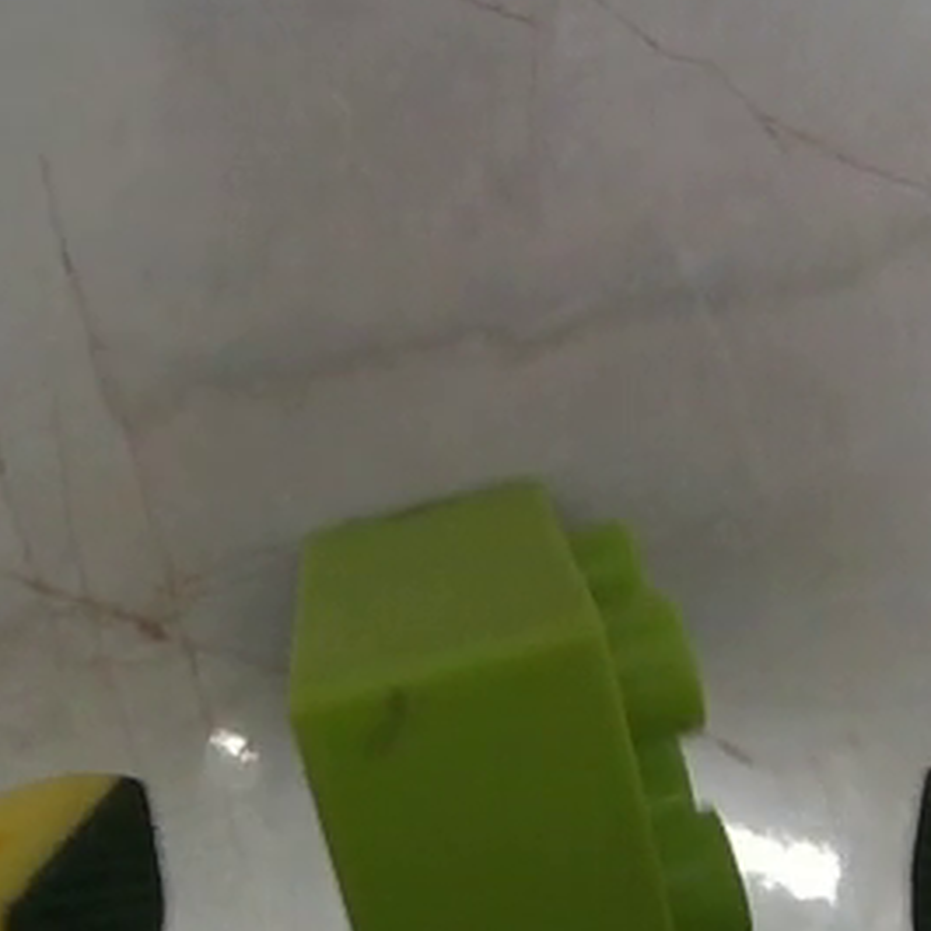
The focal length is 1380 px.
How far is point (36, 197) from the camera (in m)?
0.103
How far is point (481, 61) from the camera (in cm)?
10.5
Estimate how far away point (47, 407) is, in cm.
10.5
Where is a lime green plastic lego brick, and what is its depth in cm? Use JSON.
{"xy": [495, 831], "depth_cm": 8.1}
